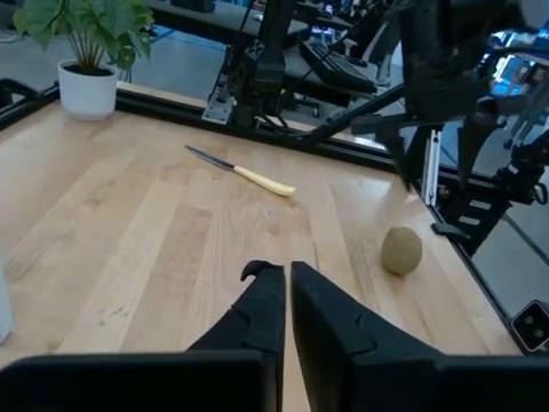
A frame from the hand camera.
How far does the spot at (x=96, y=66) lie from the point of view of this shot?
Its depth is about 0.615 m.
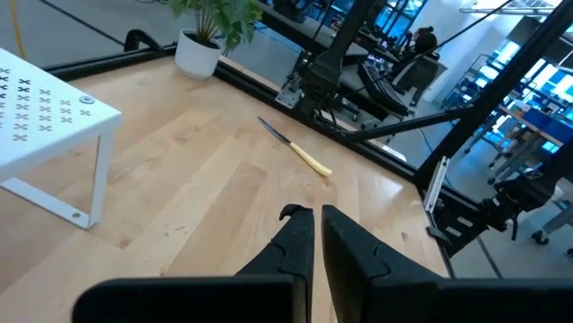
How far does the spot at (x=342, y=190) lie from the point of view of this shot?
Its depth is about 0.579 m.
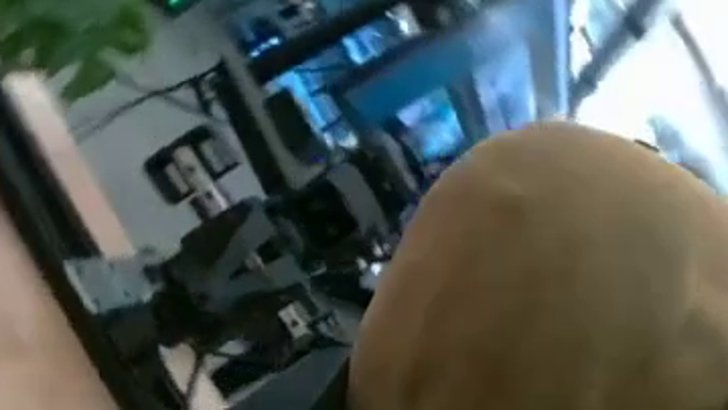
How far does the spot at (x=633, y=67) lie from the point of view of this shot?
Its depth is about 4.014 m.
